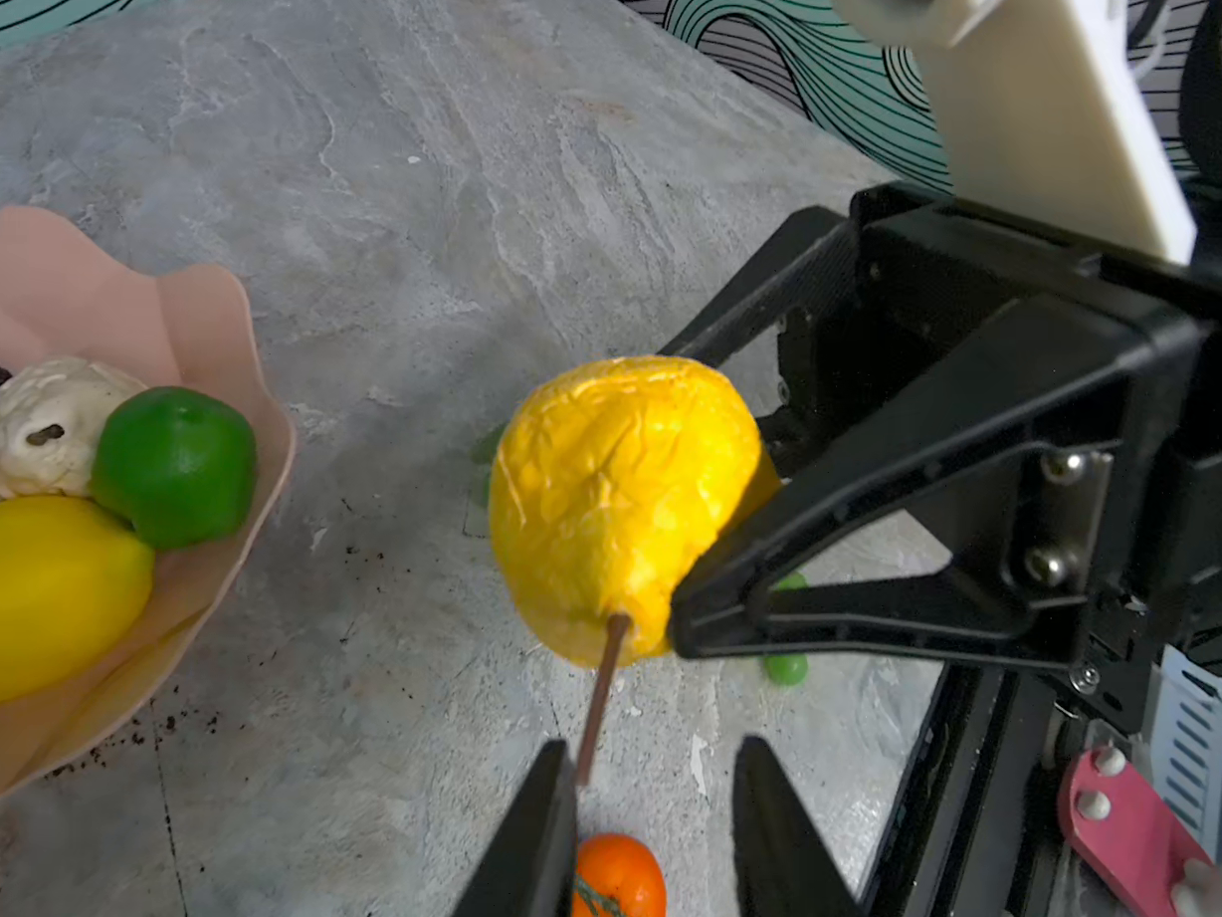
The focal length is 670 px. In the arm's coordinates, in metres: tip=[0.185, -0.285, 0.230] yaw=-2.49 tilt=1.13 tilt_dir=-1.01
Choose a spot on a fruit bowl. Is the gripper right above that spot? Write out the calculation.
Fruit bowl: at (25, 295)
Going straight down, the gripper lands at: (531, 880)
Gap right in the picture ~ -0.263 m
Gap up in the picture ~ 0.209 m
Picture right, in the arm's axes = (cos(yaw), sin(yaw)) = (cos(-2.49), sin(-2.49)) = (-0.795, -0.606)
Picture up, in the arm's axes = (-sin(yaw), cos(yaw)) = (0.606, -0.795)
Move = gap right * picture right + gap up * picture up = -0.263 * (-0.795, -0.606) + 0.209 * (0.606, -0.795) = (0.336, -0.007) m
Goal = tip + move = (0.185, -0.285) + (0.336, -0.007) = (0.521, -0.292) m
Distance to move = sqrt(0.336**2 + (-0.007)**2) = 0.336 m
Lined up (within 0.02 m)? 0.336 >= 0.02, so no
